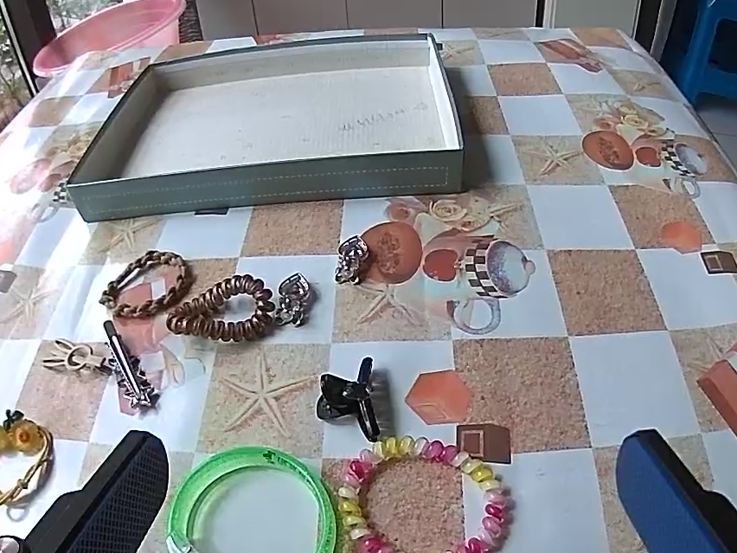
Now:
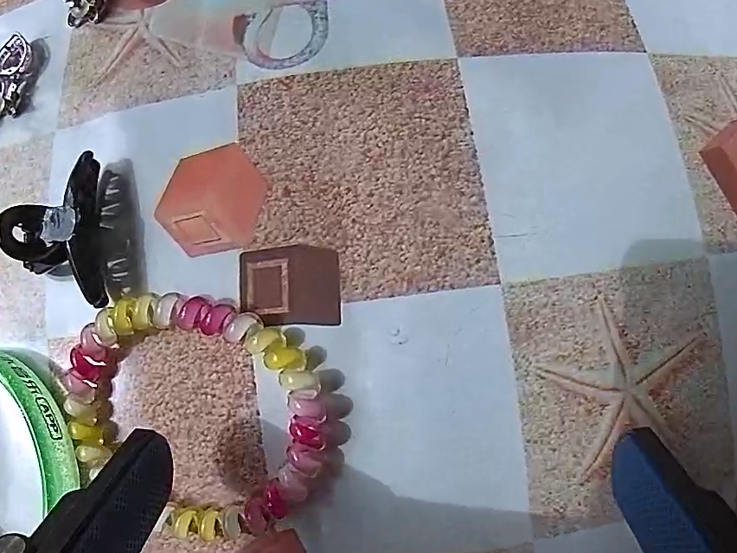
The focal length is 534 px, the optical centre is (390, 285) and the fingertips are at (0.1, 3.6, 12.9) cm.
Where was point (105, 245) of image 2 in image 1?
[375, 411]
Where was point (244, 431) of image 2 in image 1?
[453, 517]
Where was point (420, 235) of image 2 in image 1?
[551, 424]
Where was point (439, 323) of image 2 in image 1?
[561, 465]
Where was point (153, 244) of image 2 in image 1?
[403, 415]
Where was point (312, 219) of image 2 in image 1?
[496, 412]
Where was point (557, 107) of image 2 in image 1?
[619, 362]
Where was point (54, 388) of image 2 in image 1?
[326, 486]
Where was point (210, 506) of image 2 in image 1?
out of view
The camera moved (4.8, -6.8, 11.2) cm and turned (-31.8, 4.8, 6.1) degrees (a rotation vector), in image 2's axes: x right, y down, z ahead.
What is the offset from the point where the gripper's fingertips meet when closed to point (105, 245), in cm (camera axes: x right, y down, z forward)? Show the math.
Match in image 1: (375, 411)
Lens distortion: too large to triangulate
Depth by eye: about 13.5 cm
Right of the camera: about -8.0 cm
Down from the camera: about -1.1 cm
Offset = (right, down, depth) - fingertips = (-8.0, -1.1, 13.5) - (0.1, 3.6, 12.9) = (-8.1, -4.7, 0.6) cm
Would the fingertips close on that exact spot? no
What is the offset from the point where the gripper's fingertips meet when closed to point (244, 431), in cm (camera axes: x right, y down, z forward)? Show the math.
Match in image 1: (453, 517)
Lens distortion: large, but it mostly cancels out here
With the camera's turn undone = (453, 517) rotated by (31.8, -4.8, -6.1) degrees = (411, 202)
Disparity in y = 202 - 431 = -229 px
Pixels from centre = 202 - 285 = -83 px
Depth = (focal length * move down - pixels from centre * move ahead) / disparity = (534 * (-6.8) - (-83) * 11.2) / (-229) = (-3631.2 - (-929.6)) / (-229) = -2701.6 / (-229) = 11.8 cm
Right of the camera: about -3.4 cm
Down from the camera: about 3.4 cm
Offset = (right, down, depth) - fingertips = (-3.4, 3.4, 11.8) - (0.1, 3.6, 12.9) = (-3.5, -0.2, -1.1) cm
Would the fingertips close on that exact spot? maybe
